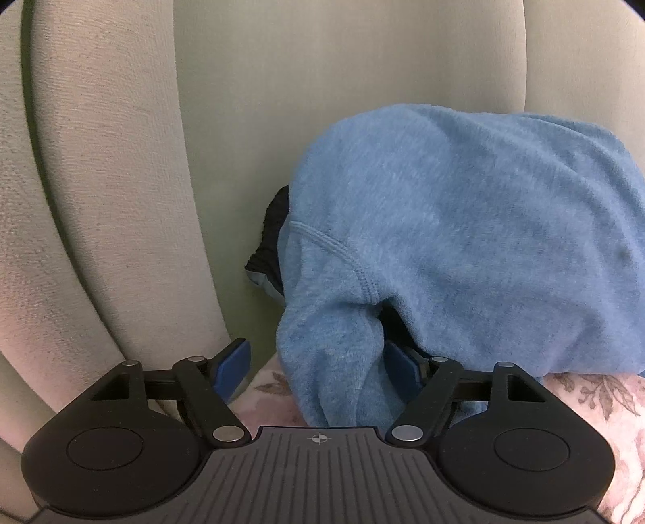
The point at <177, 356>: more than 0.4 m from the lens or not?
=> No.
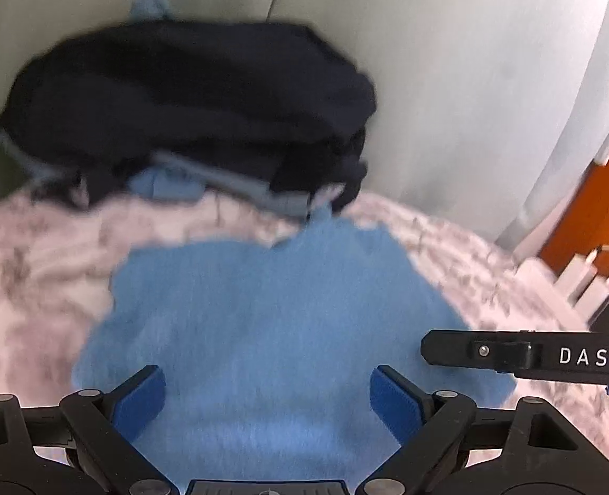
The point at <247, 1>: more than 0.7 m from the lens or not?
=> No.
